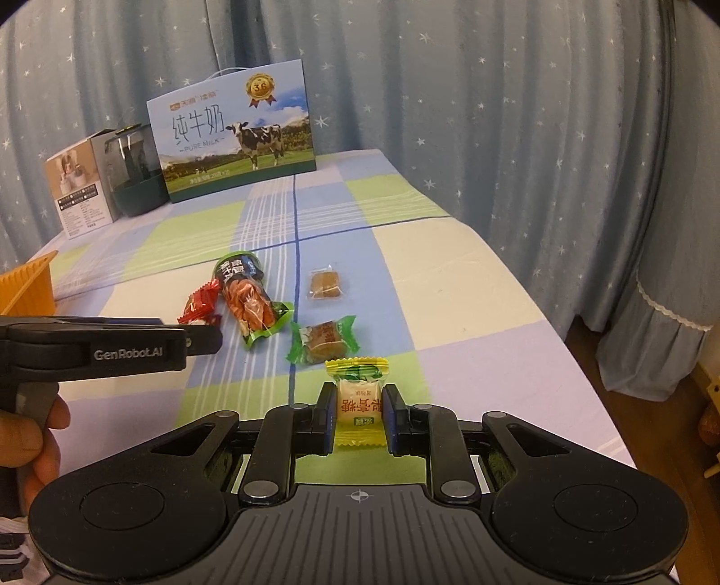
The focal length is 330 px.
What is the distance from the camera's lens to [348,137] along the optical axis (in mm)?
703

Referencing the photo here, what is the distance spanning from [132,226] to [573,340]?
1.487m

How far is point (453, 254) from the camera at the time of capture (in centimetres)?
28.9

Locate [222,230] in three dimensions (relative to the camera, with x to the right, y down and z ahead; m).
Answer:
(-0.169, -0.099, 0.384)

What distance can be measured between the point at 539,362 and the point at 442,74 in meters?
0.721

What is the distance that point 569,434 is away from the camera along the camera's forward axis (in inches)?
5.62

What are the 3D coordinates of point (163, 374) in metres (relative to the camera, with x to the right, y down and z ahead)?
(-0.138, 0.044, 0.207)

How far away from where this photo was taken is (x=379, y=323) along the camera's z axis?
0.229 metres

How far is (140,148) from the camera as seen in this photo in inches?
18.04

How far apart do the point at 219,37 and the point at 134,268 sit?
52.5 centimetres

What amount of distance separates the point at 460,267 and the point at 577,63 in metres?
0.867

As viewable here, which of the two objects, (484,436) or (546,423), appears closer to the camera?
(484,436)

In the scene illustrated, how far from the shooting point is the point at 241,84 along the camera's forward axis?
1.423ft

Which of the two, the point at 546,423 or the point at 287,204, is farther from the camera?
the point at 287,204

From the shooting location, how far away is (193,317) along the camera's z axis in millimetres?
233

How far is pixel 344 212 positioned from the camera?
1.252 ft

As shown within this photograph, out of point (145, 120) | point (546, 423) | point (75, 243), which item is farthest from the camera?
point (145, 120)

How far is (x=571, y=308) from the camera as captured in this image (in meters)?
1.014

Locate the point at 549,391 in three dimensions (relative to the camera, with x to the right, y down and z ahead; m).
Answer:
(0.109, 0.046, 0.167)

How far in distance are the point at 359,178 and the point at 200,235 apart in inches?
9.73

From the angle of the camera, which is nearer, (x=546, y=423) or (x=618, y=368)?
(x=546, y=423)

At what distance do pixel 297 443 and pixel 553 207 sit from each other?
1048 mm

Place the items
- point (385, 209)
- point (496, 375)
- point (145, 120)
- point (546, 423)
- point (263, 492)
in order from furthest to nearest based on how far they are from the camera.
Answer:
point (145, 120) > point (385, 209) > point (496, 375) > point (546, 423) > point (263, 492)
